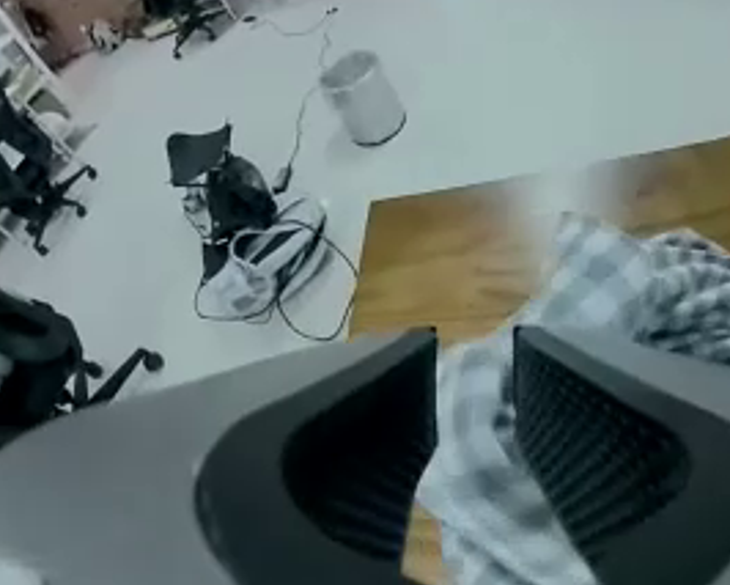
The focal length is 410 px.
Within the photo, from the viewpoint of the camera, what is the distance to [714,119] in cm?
96.8

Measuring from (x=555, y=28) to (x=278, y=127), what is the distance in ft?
4.791

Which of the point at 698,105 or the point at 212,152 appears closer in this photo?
the point at 698,105

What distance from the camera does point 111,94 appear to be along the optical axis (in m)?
3.577

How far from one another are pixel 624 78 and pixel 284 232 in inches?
53.36

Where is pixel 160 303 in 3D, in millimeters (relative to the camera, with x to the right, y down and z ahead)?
(-845, 79, 1803)

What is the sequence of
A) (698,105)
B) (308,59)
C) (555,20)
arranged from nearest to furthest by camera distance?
(698,105) < (555,20) < (308,59)

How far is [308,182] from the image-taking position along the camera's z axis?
1.720 meters

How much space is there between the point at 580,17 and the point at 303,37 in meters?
1.807

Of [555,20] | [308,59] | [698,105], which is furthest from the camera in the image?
[308,59]

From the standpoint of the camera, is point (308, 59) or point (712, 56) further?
point (308, 59)

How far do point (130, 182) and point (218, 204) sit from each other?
1406 mm

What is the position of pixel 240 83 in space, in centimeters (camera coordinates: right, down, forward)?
(-85.5, -125.1, 246.7)

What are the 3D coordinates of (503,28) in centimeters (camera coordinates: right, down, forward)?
(62.6, -123.5, 162.8)

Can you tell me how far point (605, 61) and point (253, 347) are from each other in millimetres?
1685

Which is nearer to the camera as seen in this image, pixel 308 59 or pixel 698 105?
pixel 698 105

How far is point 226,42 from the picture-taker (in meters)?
2.960

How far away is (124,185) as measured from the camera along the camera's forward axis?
8.117ft

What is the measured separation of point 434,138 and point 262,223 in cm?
70.8

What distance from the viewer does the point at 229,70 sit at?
266.0 cm

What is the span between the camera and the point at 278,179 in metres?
1.778

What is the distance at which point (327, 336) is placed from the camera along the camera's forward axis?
1.358m

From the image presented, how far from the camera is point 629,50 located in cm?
123.5
